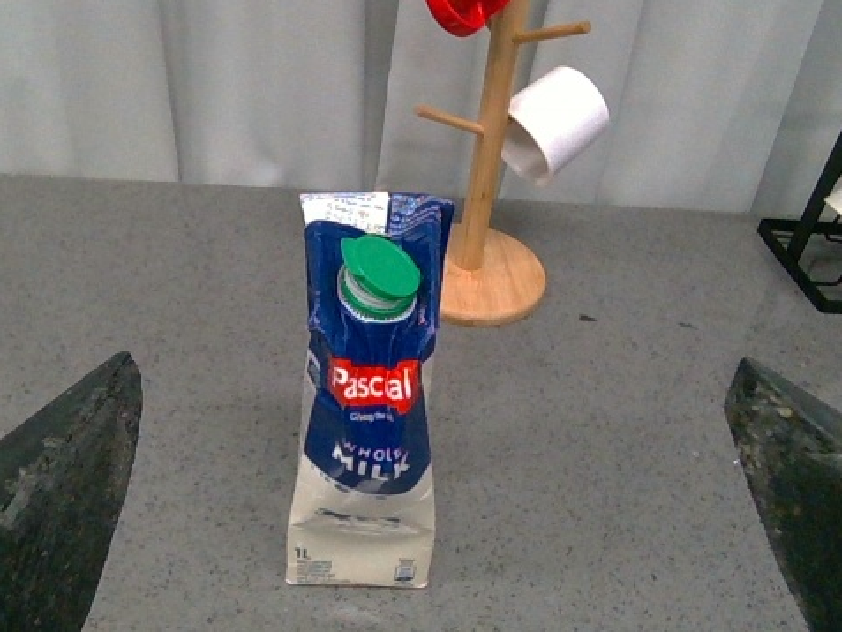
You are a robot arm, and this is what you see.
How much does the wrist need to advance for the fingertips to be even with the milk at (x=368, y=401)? Approximately 125 mm
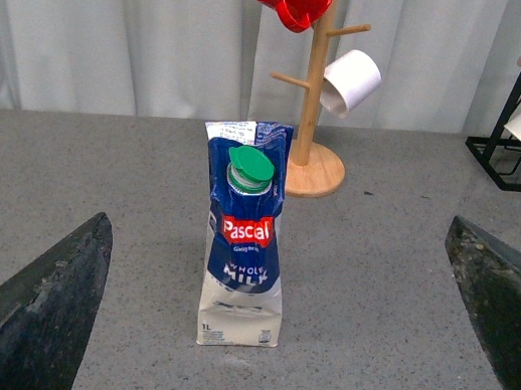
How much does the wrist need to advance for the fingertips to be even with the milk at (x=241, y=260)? Approximately 120 mm
